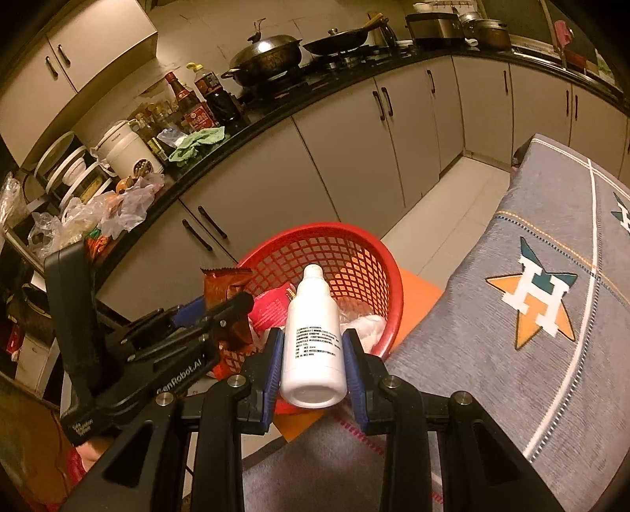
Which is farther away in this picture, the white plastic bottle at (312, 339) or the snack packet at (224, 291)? snack packet
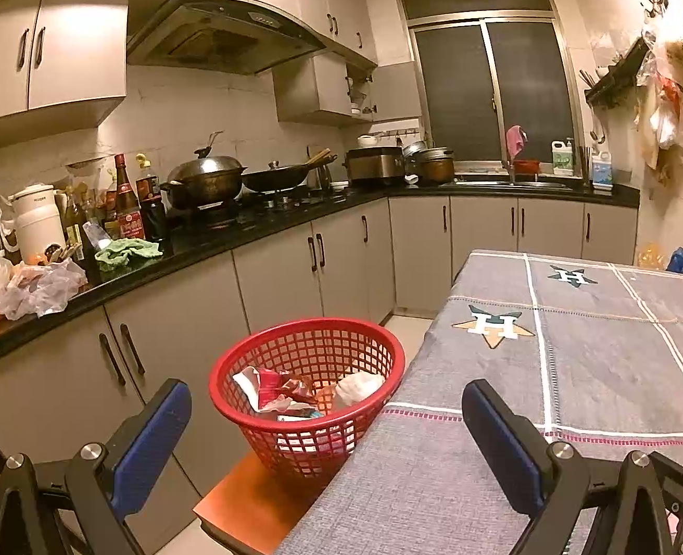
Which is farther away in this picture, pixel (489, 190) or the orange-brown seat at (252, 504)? pixel (489, 190)
